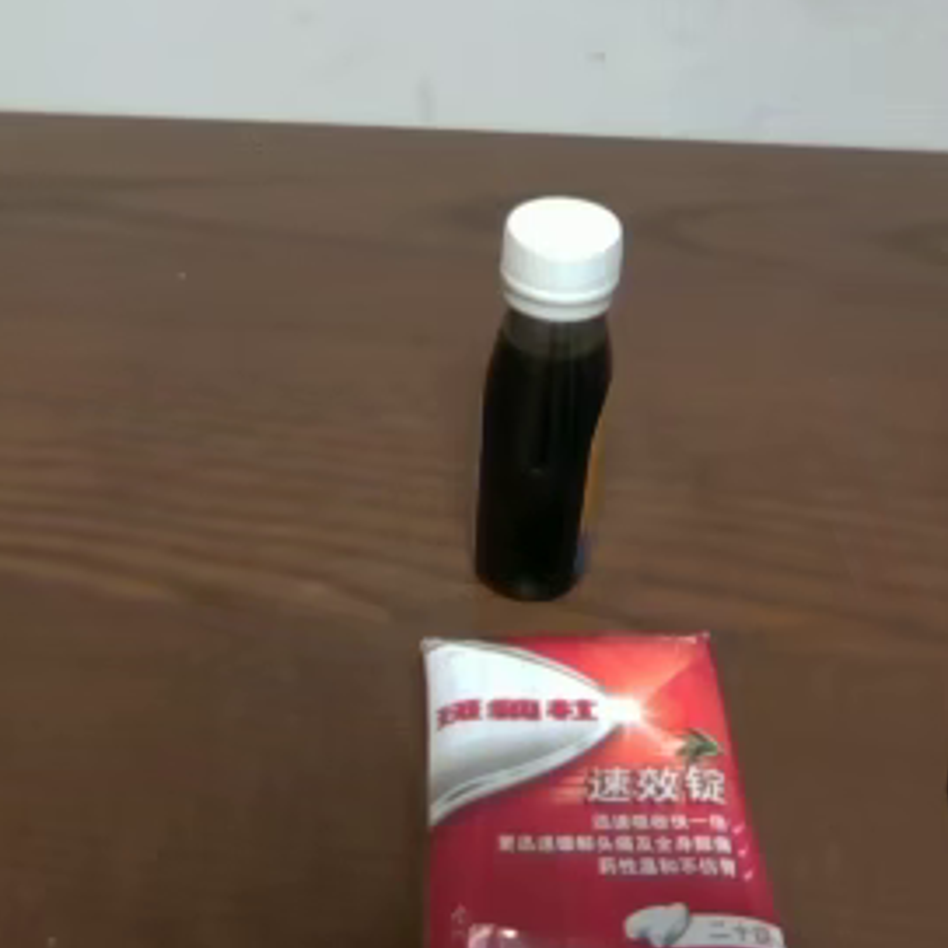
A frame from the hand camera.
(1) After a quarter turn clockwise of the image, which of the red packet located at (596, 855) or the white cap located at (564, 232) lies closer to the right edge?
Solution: The white cap.
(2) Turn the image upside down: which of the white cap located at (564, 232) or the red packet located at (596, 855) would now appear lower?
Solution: The white cap.
